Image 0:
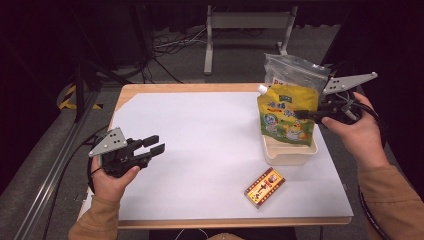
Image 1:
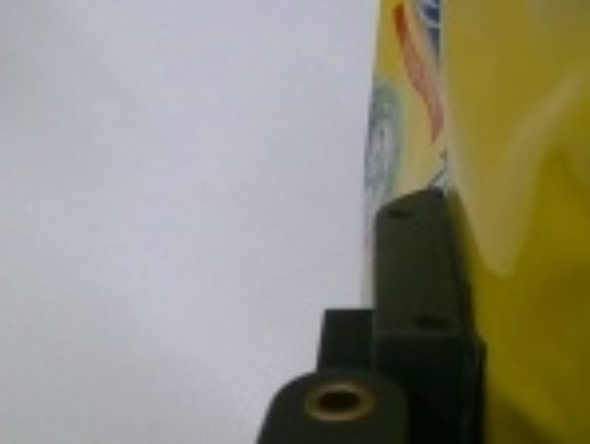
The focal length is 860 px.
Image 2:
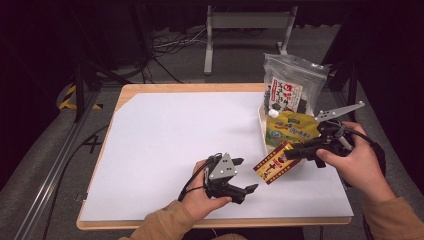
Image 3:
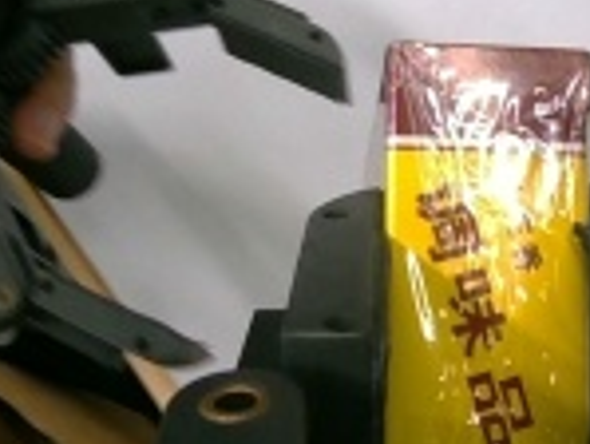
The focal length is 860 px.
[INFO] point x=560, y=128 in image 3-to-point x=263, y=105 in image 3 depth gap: 28.2 cm
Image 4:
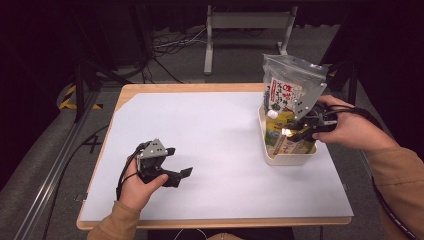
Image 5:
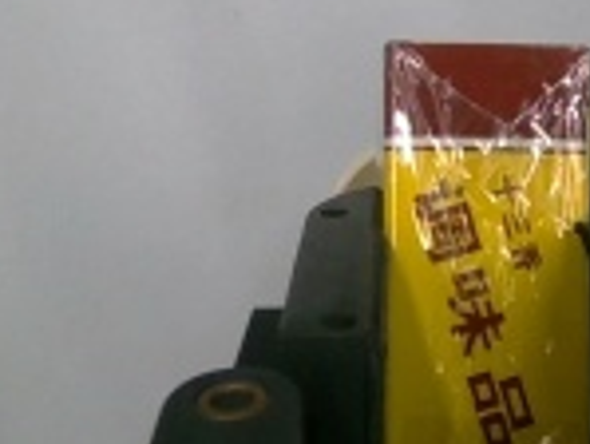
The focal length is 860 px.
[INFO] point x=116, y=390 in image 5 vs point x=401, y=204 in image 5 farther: point x=116, y=390 in image 5
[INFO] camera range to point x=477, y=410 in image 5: 9.1 cm
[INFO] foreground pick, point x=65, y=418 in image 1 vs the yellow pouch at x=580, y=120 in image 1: the yellow pouch at x=580, y=120 in image 1
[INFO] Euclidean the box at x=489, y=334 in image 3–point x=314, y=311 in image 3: 2.4 cm
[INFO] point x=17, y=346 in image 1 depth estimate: 35.7 cm
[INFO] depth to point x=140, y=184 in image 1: 39.4 cm
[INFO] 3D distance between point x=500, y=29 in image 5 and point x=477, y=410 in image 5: 21.4 cm
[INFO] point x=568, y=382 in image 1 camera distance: 6.9 cm
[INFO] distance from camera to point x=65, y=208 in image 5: 27.6 cm
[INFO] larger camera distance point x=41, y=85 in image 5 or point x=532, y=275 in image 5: point x=41, y=85 in image 5
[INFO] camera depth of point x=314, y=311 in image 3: 7.9 cm
